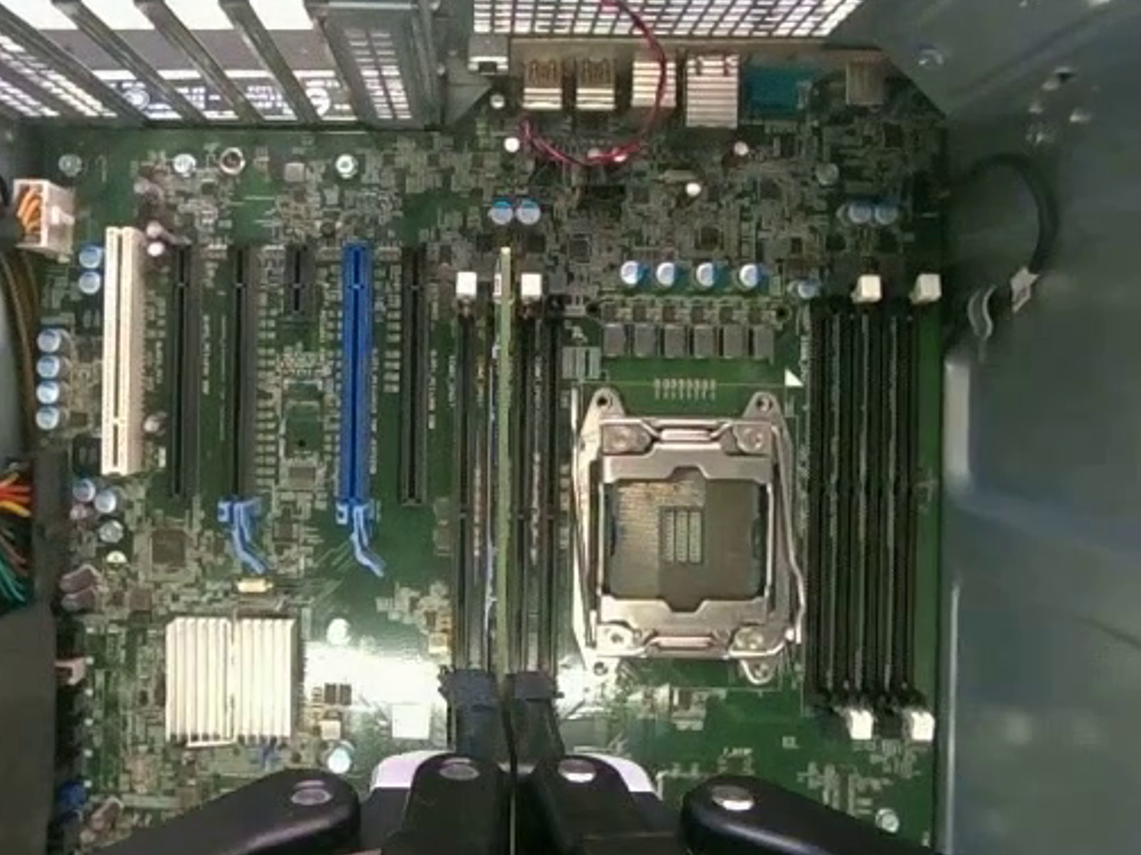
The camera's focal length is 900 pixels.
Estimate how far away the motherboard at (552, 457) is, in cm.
31.8
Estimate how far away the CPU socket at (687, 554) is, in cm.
31.4
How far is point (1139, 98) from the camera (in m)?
0.218
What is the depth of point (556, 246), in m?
0.318
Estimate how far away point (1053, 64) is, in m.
0.222
